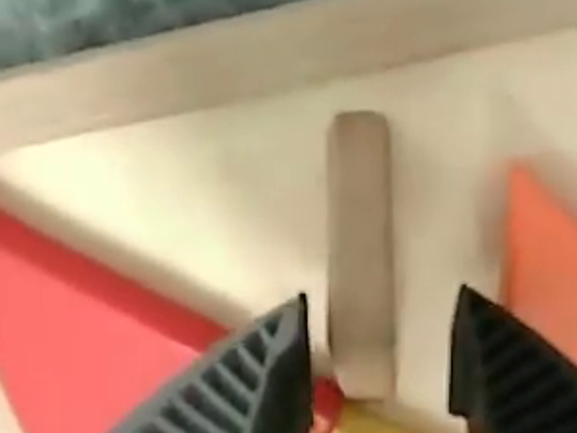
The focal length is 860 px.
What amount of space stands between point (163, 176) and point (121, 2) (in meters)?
0.03

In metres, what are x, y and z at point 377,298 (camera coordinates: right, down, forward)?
(0.013, 0.012, 0.122)

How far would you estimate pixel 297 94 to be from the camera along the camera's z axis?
0.13 metres

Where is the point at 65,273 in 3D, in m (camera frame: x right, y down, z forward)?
(-0.033, 0.009, 0.134)

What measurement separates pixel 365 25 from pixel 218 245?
0.136 ft

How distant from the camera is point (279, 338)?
0.11m

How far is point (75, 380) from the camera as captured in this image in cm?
13.9

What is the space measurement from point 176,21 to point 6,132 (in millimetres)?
28

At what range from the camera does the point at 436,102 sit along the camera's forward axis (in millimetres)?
124

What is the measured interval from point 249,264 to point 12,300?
3.5cm

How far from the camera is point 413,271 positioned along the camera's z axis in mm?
135

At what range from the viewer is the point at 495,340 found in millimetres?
111

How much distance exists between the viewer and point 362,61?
4.70 inches

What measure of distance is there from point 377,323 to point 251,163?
3.1cm

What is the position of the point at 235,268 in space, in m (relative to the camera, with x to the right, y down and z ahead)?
(-0.008, 0.008, 0.137)

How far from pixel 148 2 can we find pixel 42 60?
18mm

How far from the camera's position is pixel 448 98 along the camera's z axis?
0.406 feet

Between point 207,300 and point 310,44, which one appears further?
point 207,300

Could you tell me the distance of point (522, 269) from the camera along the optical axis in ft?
0.41
